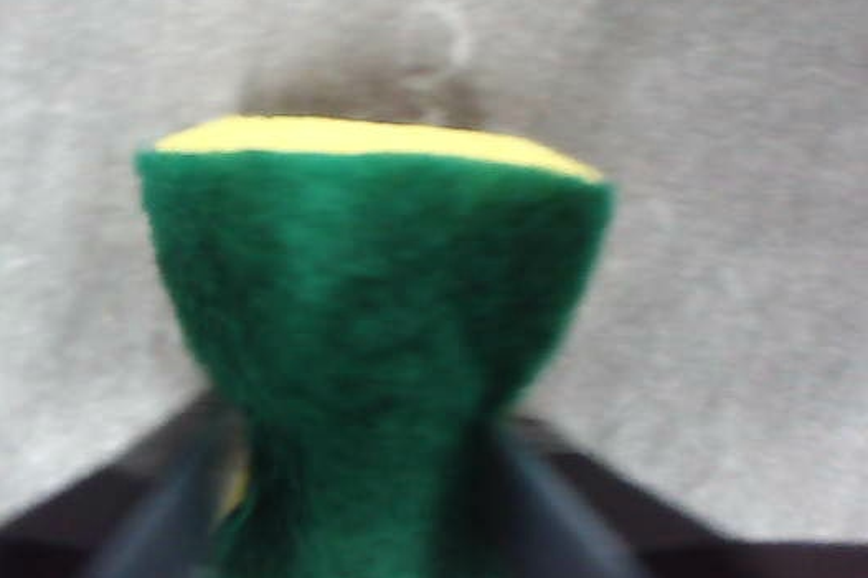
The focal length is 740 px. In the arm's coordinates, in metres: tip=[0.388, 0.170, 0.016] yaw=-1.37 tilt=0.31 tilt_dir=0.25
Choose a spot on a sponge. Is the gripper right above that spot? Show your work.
Sponge: pixel (375, 279)
Spot straight below the gripper: (352, 395)
Error right in the image ≈ 0.003 m
Error up in the image ≈ 0.024 m
Image right, in the arm's axes = (cos(yaw), sin(yaw)) = (cos(-1.37), sin(-1.37)) = (0.199, -0.980)
Image up, in the arm's axes = (-sin(yaw), cos(yaw)) = (0.980, 0.199)
Move = error right × image right + error up × image up = 0.003 × (0.199, -0.980) + 0.024 × (0.980, 0.199) = (0.024, 0.002) m
Goal = tip + move = (0.388, 0.170) + (0.024, 0.002) = (0.412, 0.172) m
Distance to move = √(0.024² + 0.002²) = 0.024 m
Lined up (within 0.02 m)? 0.024 ≥ 0.02, so no
